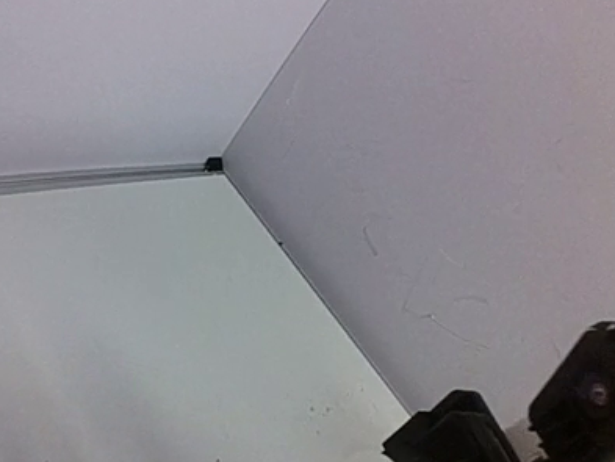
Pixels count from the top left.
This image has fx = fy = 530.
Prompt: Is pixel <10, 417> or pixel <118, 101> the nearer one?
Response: pixel <10, 417>

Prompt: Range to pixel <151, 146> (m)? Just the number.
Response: 0.787

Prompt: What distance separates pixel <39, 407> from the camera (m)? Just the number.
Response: 0.435

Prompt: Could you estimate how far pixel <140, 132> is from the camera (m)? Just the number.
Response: 0.745

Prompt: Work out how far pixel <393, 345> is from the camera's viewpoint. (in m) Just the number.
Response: 0.778

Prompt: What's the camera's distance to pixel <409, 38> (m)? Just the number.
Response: 0.716

